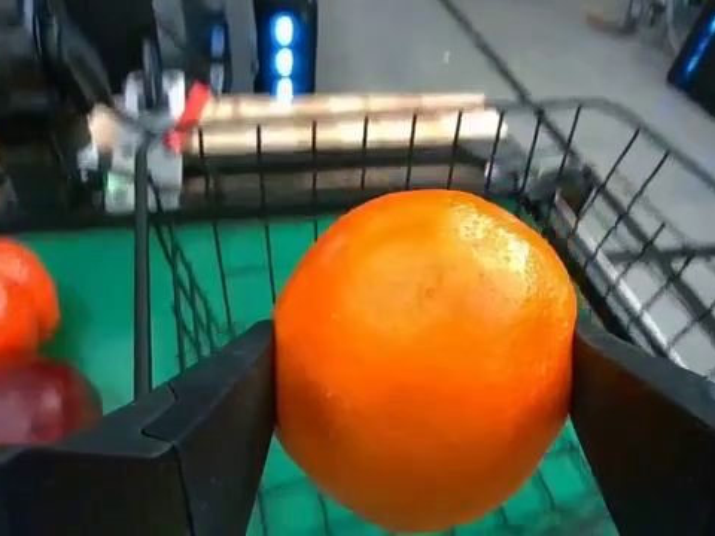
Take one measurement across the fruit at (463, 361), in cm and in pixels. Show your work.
Real span: about 5.5 cm
Edges: (277, 361), (569, 361)
Span in the image = 569 - 277 = 292 px
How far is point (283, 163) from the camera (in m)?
0.39
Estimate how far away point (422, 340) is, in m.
0.08
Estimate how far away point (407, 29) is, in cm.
285.7
